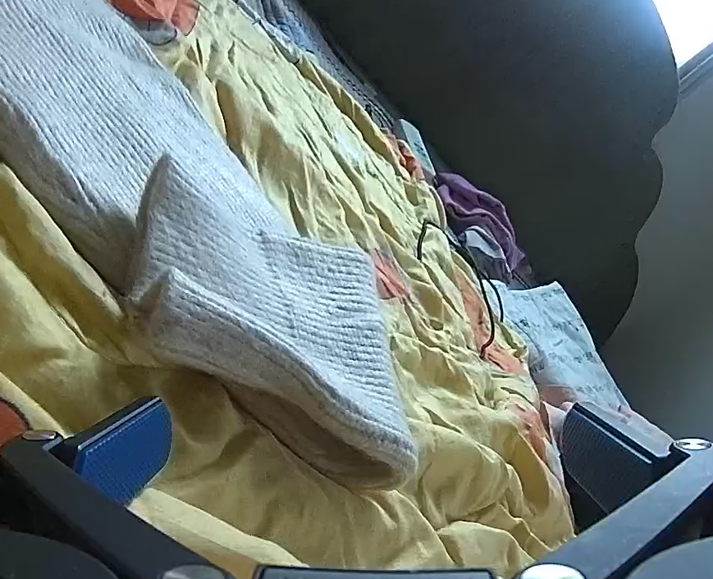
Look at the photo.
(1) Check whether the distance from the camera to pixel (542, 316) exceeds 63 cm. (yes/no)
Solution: Yes
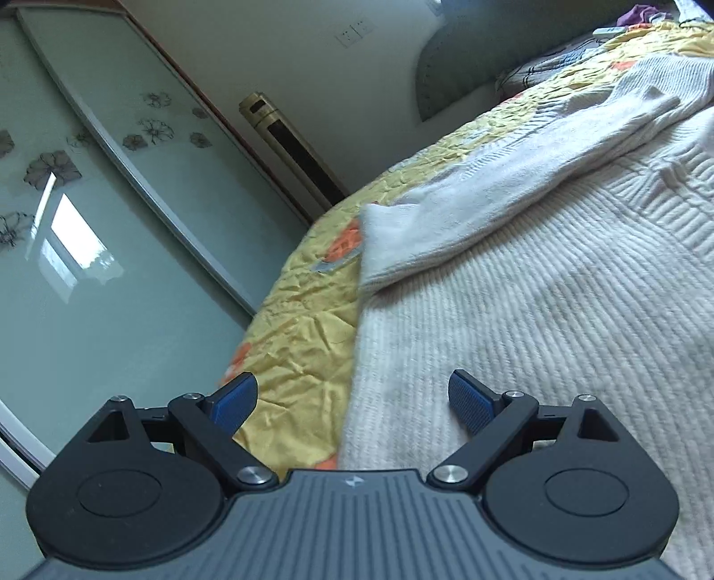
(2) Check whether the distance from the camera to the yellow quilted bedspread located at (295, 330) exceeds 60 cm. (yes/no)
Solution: No
